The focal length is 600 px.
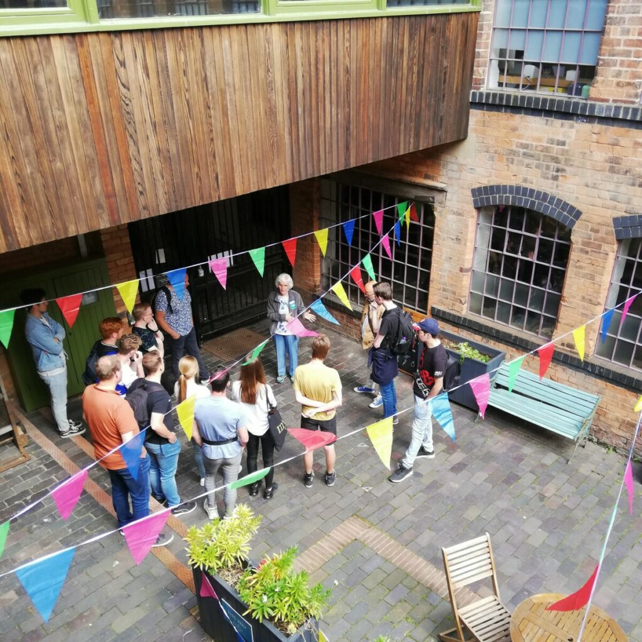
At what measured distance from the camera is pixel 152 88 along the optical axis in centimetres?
500

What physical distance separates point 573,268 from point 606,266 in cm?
41

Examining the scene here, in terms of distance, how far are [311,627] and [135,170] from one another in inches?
154

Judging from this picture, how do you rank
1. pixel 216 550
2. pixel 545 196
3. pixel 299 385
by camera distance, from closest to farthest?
pixel 216 550 < pixel 299 385 < pixel 545 196

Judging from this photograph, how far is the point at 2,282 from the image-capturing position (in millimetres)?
7508

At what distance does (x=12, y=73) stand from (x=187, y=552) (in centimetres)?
394

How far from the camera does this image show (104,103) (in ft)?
15.7

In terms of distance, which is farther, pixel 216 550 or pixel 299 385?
pixel 299 385

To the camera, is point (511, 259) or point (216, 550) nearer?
point (216, 550)

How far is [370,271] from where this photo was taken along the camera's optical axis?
906 cm

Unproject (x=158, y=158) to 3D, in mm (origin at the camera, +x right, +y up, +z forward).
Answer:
(-1420, 1414, 5230)

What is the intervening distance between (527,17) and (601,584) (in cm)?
647

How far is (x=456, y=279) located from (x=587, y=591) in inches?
213

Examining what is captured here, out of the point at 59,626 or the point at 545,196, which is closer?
the point at 59,626

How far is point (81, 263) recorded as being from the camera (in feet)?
26.5

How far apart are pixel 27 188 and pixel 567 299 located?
246 inches

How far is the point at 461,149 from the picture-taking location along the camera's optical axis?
8.20 m

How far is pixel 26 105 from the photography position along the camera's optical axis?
438cm

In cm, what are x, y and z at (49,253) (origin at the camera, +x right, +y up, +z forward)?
(-364, 91, 805)

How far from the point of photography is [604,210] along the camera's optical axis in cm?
705

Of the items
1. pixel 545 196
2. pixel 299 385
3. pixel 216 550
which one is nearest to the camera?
pixel 216 550

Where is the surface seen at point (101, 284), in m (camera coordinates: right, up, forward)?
(-3.08, 0.51, 8.40)

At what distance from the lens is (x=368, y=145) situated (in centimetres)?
707
